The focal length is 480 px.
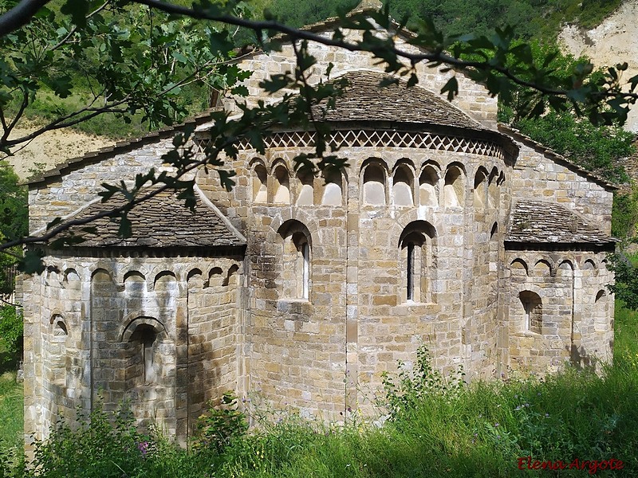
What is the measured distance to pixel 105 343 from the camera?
7.83m

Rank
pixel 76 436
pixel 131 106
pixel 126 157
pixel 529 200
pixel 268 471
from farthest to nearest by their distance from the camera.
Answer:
pixel 529 200 > pixel 126 157 > pixel 76 436 > pixel 268 471 > pixel 131 106

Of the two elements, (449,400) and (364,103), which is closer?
(449,400)

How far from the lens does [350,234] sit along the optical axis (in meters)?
8.08

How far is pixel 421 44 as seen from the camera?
7.15 ft

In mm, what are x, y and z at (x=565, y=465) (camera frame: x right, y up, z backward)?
(2344, -2155, -4590)

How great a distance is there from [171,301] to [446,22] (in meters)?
40.5

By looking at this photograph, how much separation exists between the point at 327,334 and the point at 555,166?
23.8 ft

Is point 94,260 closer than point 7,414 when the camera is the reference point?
Yes

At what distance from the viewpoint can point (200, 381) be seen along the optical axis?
8.45 meters

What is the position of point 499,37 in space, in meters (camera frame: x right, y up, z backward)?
(0.81, 0.90, -2.16)

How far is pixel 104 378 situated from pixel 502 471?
20.3 feet

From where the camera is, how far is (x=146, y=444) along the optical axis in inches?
267

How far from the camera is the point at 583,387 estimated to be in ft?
20.5

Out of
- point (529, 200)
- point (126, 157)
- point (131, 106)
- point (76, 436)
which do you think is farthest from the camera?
point (529, 200)

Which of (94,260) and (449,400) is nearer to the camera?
(449,400)

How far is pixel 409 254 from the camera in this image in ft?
28.3

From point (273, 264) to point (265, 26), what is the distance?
6.65 meters

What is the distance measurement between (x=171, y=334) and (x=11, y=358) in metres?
13.2

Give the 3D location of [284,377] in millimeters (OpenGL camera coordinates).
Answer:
(-611, -2438, -8516)

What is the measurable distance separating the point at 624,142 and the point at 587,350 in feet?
46.9

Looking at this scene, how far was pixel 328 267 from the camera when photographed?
818 cm

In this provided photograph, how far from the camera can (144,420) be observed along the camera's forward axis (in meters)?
7.97
